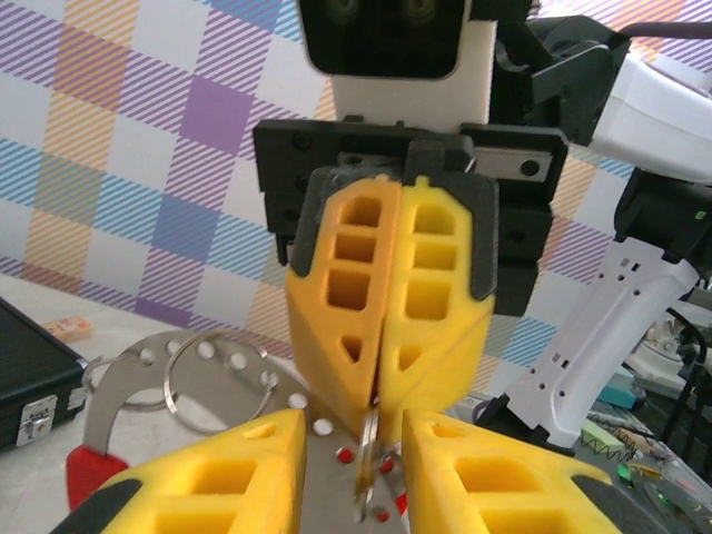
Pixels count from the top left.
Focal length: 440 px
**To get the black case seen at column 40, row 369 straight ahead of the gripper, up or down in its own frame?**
down

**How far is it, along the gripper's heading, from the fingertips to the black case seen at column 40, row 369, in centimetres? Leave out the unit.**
22.4

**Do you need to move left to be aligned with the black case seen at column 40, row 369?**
Yes.

